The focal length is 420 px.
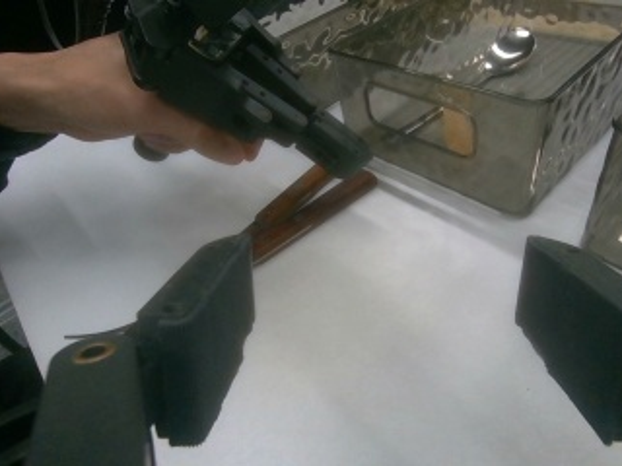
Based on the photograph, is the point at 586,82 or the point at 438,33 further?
the point at 438,33

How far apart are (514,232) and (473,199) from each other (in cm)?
3.3

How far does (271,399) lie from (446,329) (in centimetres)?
8.9

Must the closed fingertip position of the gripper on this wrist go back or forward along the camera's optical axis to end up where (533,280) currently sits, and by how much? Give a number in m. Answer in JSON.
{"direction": "back", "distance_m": 0.022}

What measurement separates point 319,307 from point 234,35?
149 millimetres

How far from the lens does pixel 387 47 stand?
31.5 cm

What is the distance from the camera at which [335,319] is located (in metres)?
0.22

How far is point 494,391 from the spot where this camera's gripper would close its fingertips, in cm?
10.7

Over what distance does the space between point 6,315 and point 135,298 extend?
117.1 cm

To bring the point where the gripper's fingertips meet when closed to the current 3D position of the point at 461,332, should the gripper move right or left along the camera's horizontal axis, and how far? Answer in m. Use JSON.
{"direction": "right", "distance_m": 0.054}

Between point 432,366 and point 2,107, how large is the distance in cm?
25.9

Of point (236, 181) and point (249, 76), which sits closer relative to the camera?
point (249, 76)

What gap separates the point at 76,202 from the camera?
352 mm

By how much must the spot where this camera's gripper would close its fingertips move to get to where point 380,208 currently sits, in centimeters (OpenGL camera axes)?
(2.7, 2.2, -16.1)

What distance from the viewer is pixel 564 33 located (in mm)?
388

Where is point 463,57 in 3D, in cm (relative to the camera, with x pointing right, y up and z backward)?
(14.3, 16.5, -38.4)

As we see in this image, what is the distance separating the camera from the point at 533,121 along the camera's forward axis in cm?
19.5

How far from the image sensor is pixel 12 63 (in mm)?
237

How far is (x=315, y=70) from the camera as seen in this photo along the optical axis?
349 millimetres

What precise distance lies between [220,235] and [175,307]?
220 mm

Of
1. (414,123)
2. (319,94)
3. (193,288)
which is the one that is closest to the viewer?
(193,288)

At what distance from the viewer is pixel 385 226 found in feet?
0.85

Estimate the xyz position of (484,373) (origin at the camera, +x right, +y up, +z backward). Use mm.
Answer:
(77, -63, -181)

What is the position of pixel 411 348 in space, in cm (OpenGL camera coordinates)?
(4.8, -5.5, -19.8)

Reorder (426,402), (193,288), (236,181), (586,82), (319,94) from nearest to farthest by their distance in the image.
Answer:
(193,288) → (426,402) → (586,82) → (236,181) → (319,94)

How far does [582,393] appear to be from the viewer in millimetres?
75
